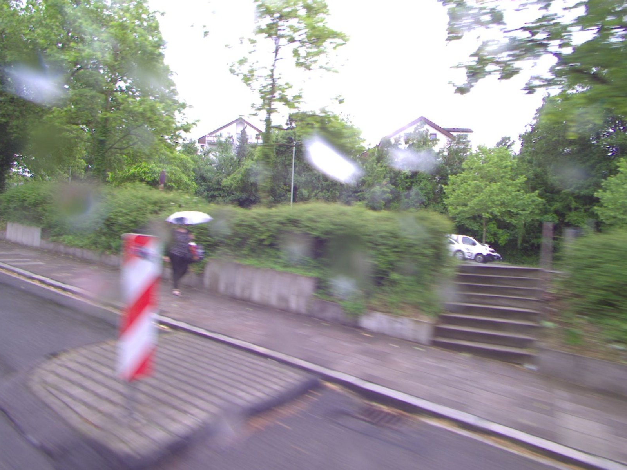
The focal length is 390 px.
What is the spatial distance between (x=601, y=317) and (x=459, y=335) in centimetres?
201

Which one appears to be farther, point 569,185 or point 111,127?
point 569,185

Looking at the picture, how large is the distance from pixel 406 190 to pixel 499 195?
14.1 m

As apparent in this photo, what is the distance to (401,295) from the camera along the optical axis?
22.5ft

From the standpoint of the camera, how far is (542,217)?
141 feet

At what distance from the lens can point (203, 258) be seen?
8.28 m

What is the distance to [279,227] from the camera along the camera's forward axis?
8.26m

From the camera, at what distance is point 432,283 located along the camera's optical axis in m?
7.40

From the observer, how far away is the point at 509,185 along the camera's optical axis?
118 ft

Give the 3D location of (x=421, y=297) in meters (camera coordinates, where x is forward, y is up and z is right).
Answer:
(6.93, -1.08, 1.95)

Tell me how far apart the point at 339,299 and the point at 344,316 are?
37 centimetres

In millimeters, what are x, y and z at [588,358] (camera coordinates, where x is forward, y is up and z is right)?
(5103, -1575, 3636)

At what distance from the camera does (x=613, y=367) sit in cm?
494

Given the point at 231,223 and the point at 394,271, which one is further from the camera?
the point at 231,223

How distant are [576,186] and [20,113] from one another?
47546 mm

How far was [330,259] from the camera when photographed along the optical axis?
25.9ft

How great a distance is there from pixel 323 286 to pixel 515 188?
36764mm

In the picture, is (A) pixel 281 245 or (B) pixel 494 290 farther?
(A) pixel 281 245

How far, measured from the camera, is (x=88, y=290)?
25.1 feet

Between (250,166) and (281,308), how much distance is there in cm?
3289

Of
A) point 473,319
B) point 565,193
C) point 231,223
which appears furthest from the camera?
point 565,193

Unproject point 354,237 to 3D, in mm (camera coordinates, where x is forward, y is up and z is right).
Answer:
(7265, -42, 767)

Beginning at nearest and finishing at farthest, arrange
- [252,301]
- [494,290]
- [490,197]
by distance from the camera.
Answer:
1. [494,290]
2. [252,301]
3. [490,197]
